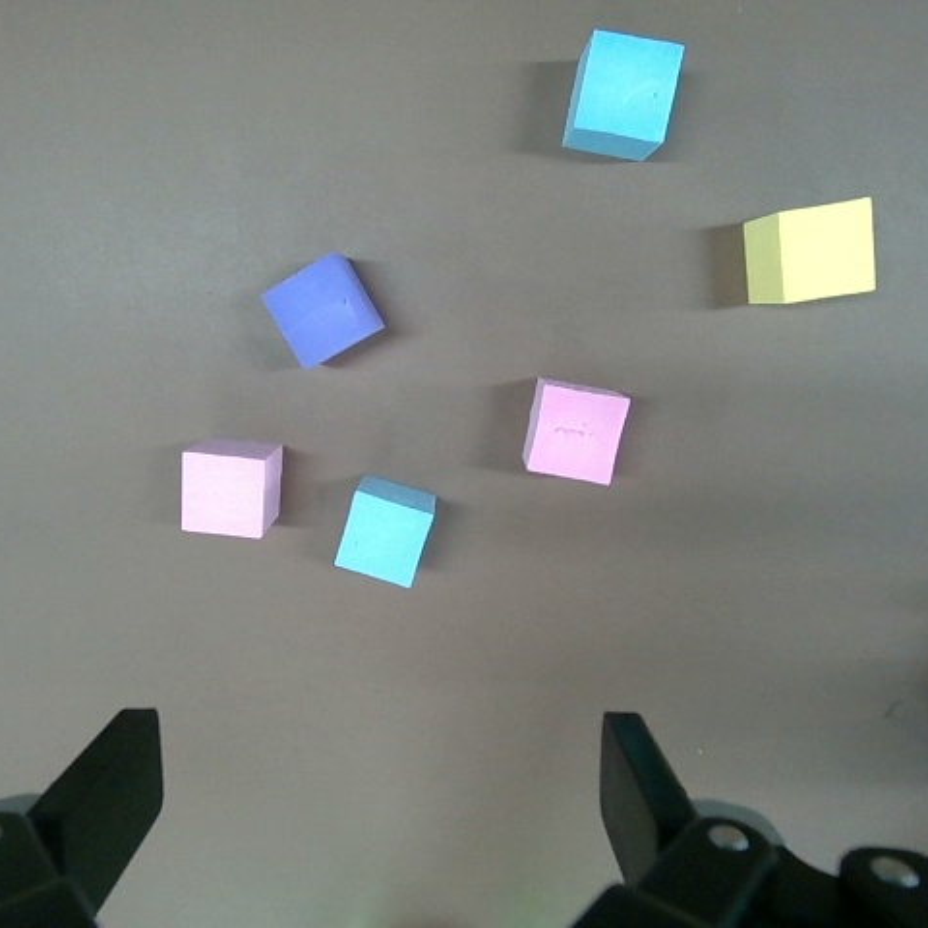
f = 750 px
Should I advise someone starting from the small pink matte foam cube located at (573, 435) to search to the left in the image for the purple block located at (325, 314)?

yes

Suppose the camera were aimed squarely at the small pink matte foam cube located at (573, 435). Which way, right or left, should it pan to center the purple block located at (325, 314)?

left

